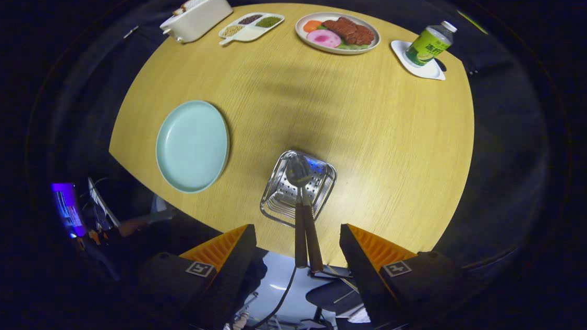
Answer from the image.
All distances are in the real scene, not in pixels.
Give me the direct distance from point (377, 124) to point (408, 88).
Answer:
Roughly 13.5 centimeters
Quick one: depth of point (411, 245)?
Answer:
Roughly 26.5 centimeters
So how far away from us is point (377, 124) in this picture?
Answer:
Roughly 27.7 centimeters
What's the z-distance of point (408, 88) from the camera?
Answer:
Roughly 26.5 centimeters
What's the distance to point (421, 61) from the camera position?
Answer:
Roughly 22.2 centimeters
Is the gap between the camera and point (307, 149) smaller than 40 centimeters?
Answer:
Yes
